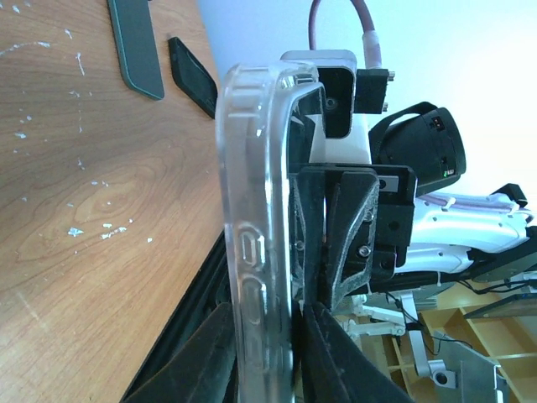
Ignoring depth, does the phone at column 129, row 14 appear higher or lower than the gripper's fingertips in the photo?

higher

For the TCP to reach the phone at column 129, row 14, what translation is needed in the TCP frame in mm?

left: 154, up: 109, forward: 334

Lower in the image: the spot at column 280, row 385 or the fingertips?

the spot at column 280, row 385

